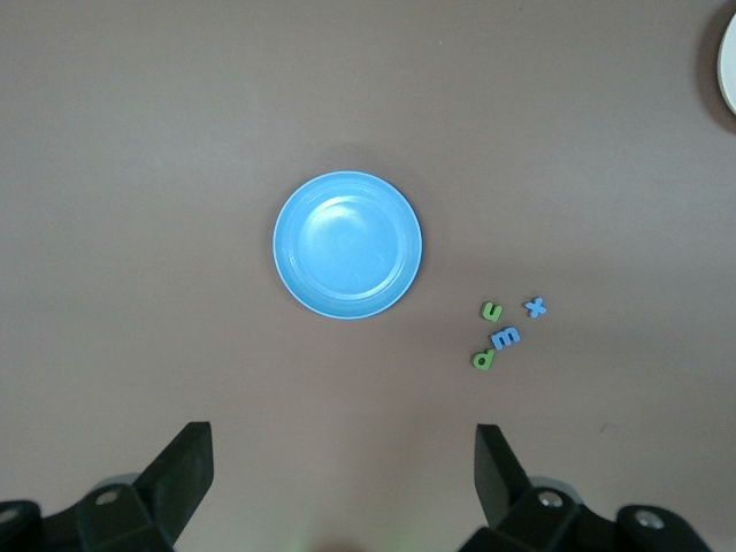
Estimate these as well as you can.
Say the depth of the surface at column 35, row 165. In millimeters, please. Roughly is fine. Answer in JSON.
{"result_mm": 605}
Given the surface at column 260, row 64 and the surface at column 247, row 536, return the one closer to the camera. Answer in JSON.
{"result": "surface at column 260, row 64"}
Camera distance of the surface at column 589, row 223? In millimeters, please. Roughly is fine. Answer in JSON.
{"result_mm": 617}
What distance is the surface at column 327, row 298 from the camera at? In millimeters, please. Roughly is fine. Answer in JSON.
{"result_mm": 623}
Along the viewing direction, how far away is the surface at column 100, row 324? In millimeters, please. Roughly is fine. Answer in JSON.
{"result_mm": 645}
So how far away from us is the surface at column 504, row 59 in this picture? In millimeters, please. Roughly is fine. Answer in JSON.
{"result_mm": 581}
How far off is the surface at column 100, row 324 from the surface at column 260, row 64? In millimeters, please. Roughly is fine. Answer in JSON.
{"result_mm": 433}
